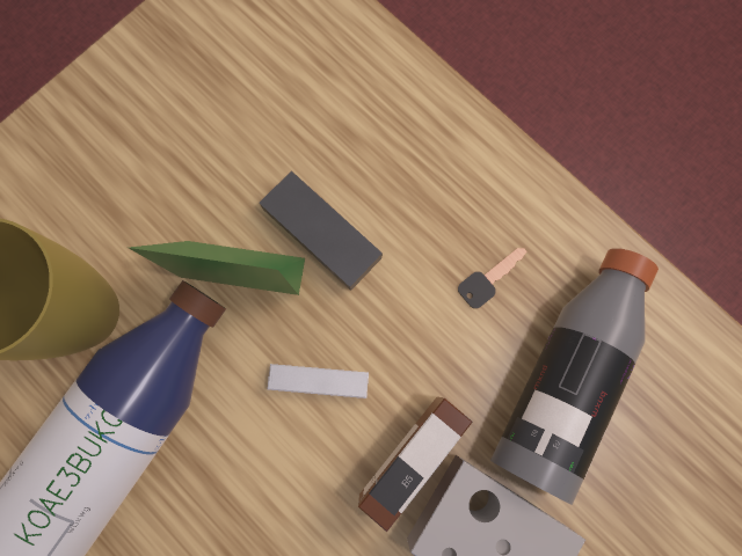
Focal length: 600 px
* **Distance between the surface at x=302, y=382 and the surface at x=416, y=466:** 3 inches
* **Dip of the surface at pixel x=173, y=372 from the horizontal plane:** 50°
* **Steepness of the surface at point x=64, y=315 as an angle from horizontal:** 89°
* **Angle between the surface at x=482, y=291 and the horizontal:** 0°
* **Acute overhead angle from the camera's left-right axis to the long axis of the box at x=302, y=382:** 5°
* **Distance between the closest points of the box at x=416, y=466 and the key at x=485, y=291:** 2 inches
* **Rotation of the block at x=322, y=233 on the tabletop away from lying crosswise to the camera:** 43°
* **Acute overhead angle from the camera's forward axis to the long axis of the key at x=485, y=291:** 52°
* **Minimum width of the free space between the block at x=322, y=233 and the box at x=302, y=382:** 2 inches
